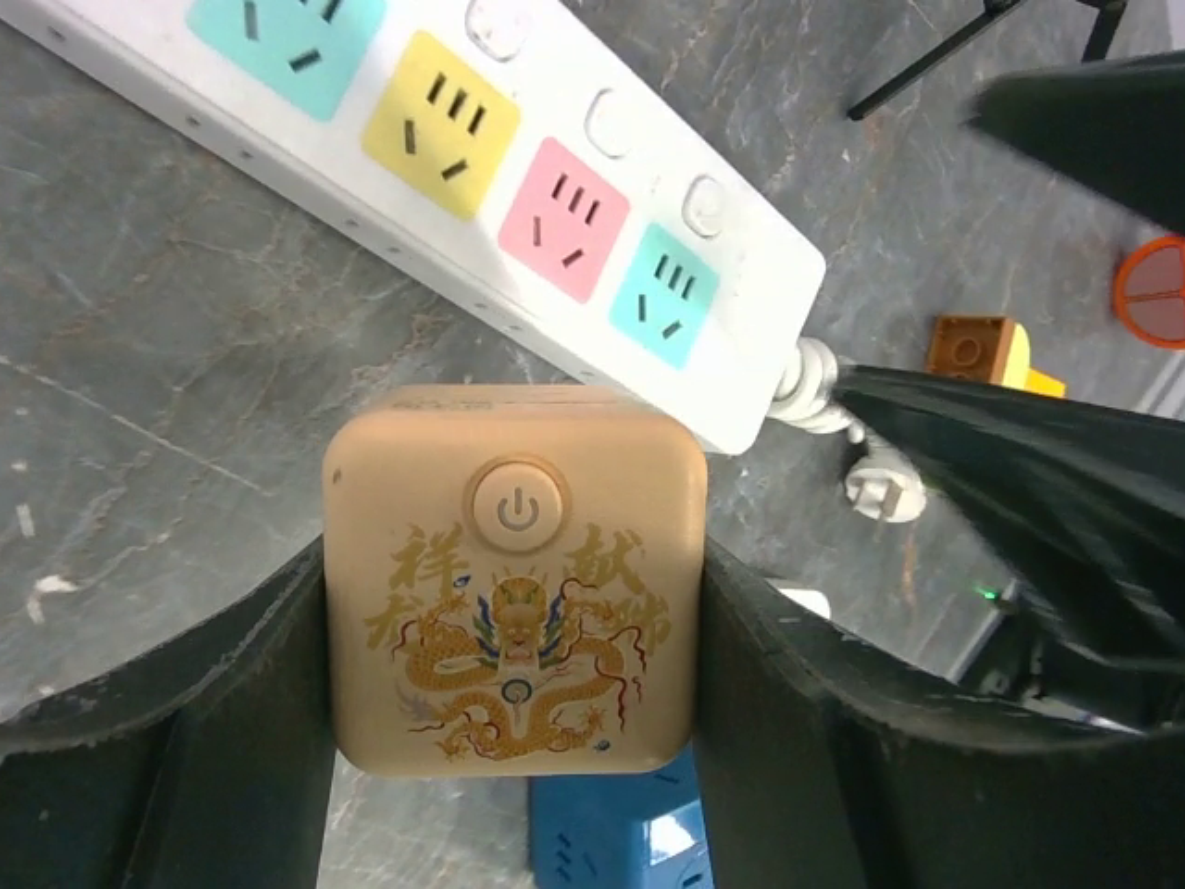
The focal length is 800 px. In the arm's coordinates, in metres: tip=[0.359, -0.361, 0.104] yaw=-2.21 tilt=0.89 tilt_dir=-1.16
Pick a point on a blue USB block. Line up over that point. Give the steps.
Blue USB block: pixel (619, 838)
Where the gripper would land: (345, 473)
Error right in the picture ≈ 0.065 m
Error up in the picture ≈ -0.110 m
Picture right, in the arm's axes = (cos(yaw), sin(yaw)) = (cos(-2.21), sin(-2.21)) = (-0.597, -0.803)
Picture up, in the arm's axes = (-sin(yaw), cos(yaw)) = (0.803, -0.597)
Move = error right * picture right + error up * picture up = 0.065 * (-0.597, -0.803) + (-0.110) * (0.803, -0.597) = (-0.127, 0.013) m
Goal = tip + move = (0.359, -0.361) + (-0.127, 0.013) = (0.232, -0.348) m
Length of the move = sqrt((-0.127)^2 + 0.013^2) = 0.128 m
Lined up before moving (within 0.02 m)? 0.128 >= 0.02, so no
